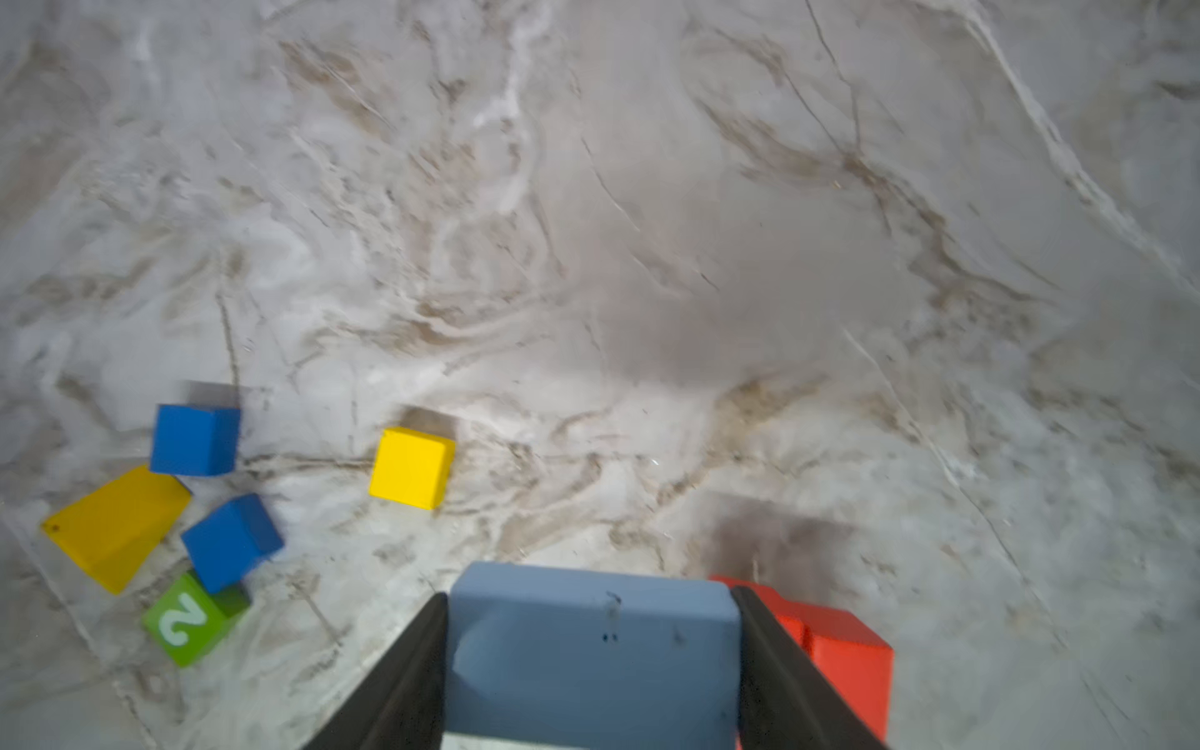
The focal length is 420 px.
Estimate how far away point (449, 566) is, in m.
0.205
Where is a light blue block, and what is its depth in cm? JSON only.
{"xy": [589, 660], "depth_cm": 8.5}
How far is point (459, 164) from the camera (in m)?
0.219
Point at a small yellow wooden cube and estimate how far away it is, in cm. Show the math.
Location: (414, 457)
Edges: (376, 458), (447, 476)
Size in pixels = √((447 − 376)² + (476 − 458)²) = 73 px
True size ≈ 3.4 cm
Depth = focal length × true size / size in pixels = 420 × 3.4 / 73 = 19.6 cm
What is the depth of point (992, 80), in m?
0.214
